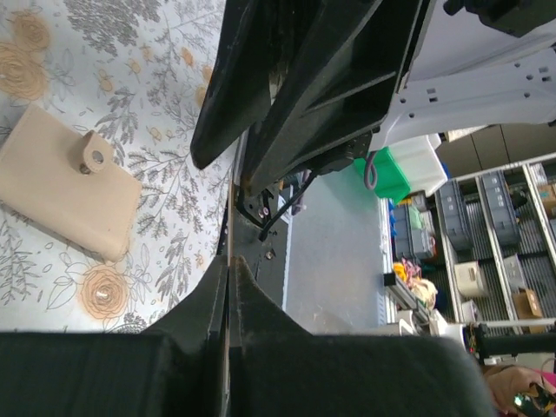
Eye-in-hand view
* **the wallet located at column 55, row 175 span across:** 10.3 centimeters
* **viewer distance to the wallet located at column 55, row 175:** 25.4 centimeters
